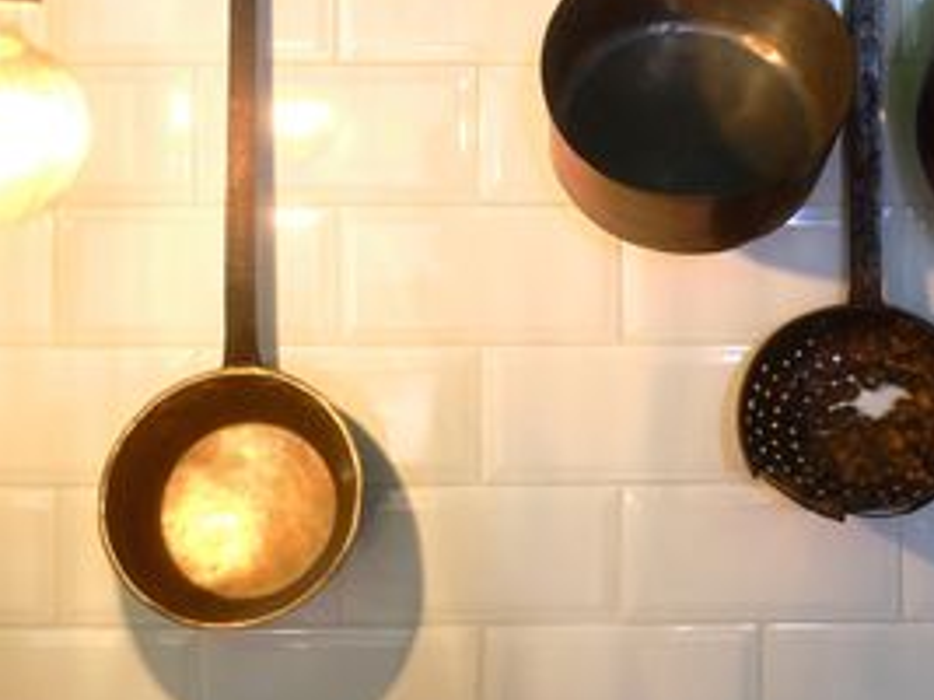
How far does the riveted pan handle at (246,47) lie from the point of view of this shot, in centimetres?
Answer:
123.6
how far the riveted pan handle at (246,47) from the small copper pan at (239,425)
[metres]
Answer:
0.200
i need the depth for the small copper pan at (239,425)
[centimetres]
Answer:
127.0
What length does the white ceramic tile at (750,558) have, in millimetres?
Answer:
144
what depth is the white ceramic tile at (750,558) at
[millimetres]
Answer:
1276
